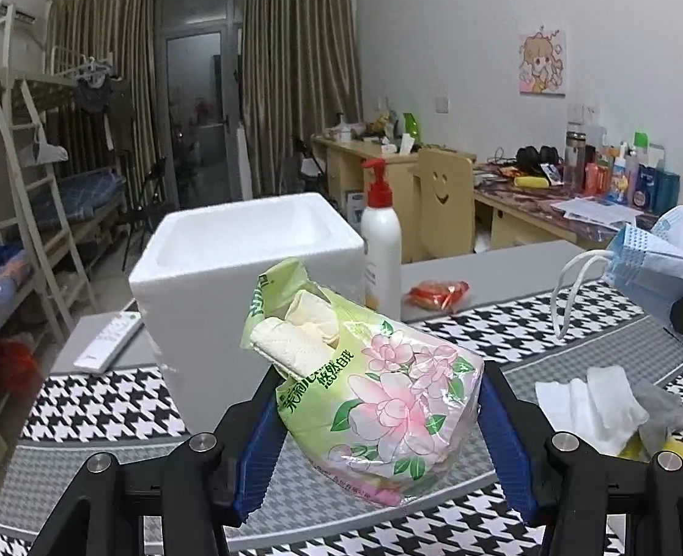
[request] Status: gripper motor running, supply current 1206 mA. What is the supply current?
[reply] 1206 mA
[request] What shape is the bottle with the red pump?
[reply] It is a tall, rounded cylinder.
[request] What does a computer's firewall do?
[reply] Filters network traffic
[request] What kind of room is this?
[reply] It looks like a dorm room with bunk beds and desks.
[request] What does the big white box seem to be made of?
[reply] Styrofoam
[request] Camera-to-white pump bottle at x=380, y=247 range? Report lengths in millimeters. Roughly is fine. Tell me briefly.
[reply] About 401 mm.
